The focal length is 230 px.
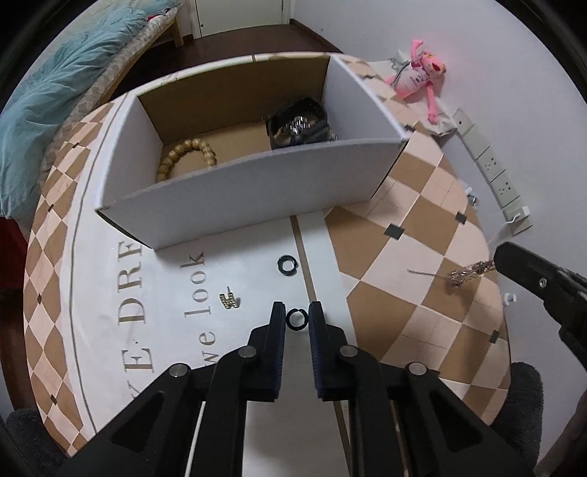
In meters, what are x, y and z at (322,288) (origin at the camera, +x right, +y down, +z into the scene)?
(0.018, 0.026, 0.150)

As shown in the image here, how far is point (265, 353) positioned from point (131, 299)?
5.07 inches

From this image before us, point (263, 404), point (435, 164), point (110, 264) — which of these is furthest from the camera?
point (435, 164)

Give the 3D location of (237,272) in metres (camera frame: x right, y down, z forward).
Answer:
(-0.039, 0.016, 0.151)

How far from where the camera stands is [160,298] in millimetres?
141

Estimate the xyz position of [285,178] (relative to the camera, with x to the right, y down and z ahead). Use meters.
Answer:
(-0.005, -0.039, 0.119)

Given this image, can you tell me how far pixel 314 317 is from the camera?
10.4 cm

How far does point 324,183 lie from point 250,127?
4.59 inches

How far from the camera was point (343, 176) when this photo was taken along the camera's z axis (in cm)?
13.2

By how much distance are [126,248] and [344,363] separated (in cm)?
18.2

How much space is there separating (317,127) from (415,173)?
0.108 metres

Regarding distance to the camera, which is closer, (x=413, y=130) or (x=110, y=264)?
(x=110, y=264)

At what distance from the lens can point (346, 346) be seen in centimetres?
8.1

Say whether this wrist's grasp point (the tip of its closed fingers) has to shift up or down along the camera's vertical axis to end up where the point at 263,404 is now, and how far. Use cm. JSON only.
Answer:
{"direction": "down", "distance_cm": 6.7}

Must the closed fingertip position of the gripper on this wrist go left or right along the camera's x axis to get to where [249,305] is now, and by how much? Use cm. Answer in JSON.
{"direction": "left", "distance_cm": 3.0}

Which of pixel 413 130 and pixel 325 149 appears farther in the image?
pixel 413 130

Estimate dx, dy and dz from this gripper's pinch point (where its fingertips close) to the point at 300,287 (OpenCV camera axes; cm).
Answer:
(0.4, -0.9, 1.9)

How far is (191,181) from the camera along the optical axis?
3.75 inches

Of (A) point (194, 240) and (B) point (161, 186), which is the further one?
(A) point (194, 240)

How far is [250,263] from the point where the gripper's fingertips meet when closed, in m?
0.046

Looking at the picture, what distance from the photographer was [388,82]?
0.590 m

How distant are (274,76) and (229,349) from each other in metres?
0.219

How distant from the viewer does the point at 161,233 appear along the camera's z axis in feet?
0.431

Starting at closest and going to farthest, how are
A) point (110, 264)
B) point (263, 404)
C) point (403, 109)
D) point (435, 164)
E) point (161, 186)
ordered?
point (161, 186), point (263, 404), point (110, 264), point (435, 164), point (403, 109)

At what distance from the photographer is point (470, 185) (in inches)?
22.70

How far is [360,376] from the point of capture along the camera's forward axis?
6.6 centimetres
